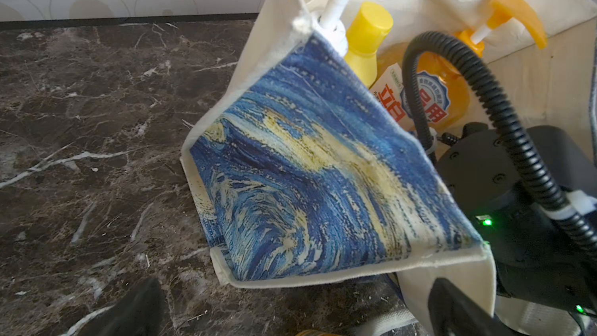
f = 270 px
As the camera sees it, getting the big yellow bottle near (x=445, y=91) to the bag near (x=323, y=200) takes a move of 5 in left, 3 in down and 3 in back.
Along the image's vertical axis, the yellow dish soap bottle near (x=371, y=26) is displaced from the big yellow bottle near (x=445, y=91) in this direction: up.
